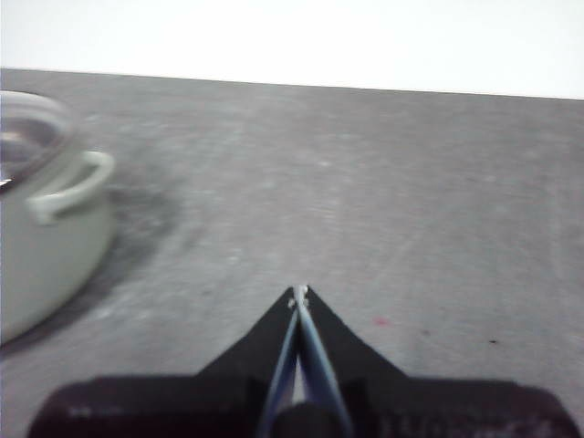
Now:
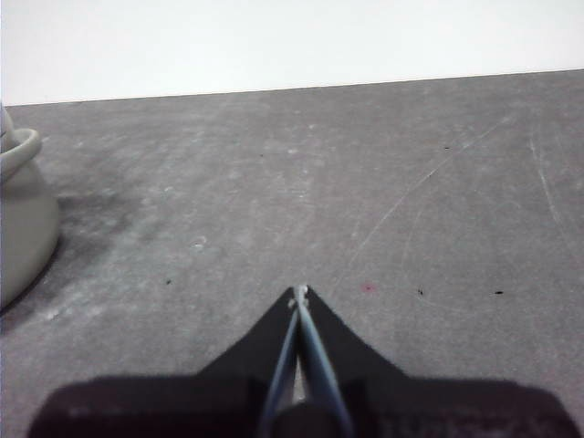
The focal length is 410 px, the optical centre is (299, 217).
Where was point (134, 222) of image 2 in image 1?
[178, 225]
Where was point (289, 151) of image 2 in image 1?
[322, 164]
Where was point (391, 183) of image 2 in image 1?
[412, 214]
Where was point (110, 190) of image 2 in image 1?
[156, 186]
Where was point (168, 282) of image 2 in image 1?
[206, 293]
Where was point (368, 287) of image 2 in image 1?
[380, 322]
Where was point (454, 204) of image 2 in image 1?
[468, 245]
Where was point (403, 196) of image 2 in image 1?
[422, 230]
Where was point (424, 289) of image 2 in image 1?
[429, 330]
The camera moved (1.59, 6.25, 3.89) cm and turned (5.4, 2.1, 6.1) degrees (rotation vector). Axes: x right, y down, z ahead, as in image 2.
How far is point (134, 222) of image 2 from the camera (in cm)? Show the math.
In image 1: (178, 225)
Lens distortion: small
With the camera's turn undone = (178, 225) rotated by (-5.4, -2.1, -6.1) degrees = (164, 278)
Parallax in y = 278 - 222 = 56 px
Pixels from centre = 278 - 217 = 61 px
Depth = (focal length * move down - pixels from centre * move ahead) / parallax = (410 * 6.25 - 61 * 3.89) / 56 = (2562.5 - 237.29) / 56 = 2325.21 / 56 = 41.5 cm
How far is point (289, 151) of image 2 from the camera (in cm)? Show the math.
In image 1: (322, 164)
Lens distortion: small
With the camera's turn undone = (322, 164) rotated by (-5.4, -2.1, -6.1) degrees = (303, 202)
Parallax in y = 202 - 151 = 51 px
Pixels from centre = 202 - 217 = -15 px
Depth = (focal length * move down - pixels from centre * move ahead) / parallax = (410 * 6.25 - (-15) * 3.89) / 51 = (2562.5 - (-58.35)) / 51 = 2620.85 / 51 = 51.4 cm
